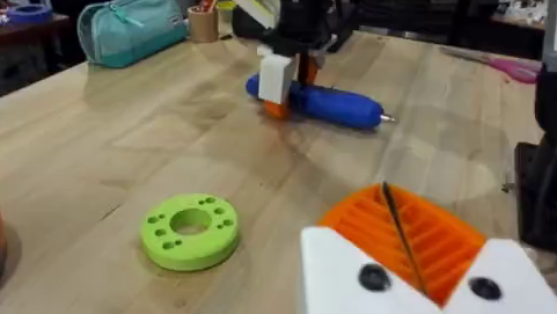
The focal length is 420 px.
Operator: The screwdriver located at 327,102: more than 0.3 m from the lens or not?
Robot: yep
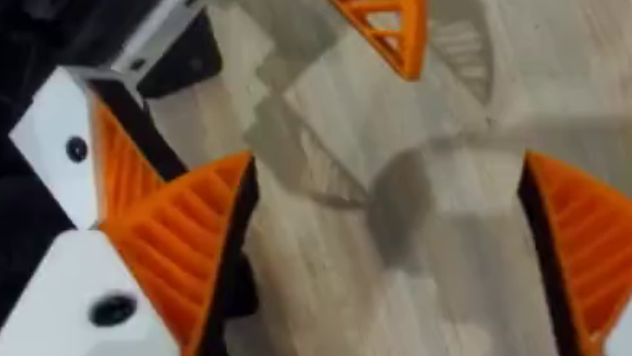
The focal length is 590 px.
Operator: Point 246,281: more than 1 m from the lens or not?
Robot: nope
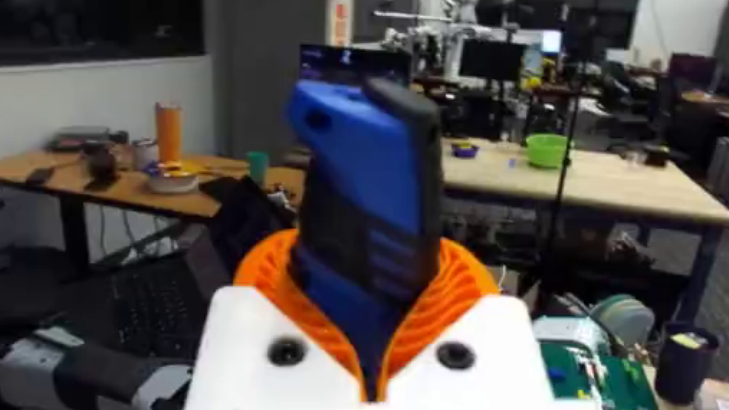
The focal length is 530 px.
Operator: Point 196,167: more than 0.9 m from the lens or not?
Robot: yep
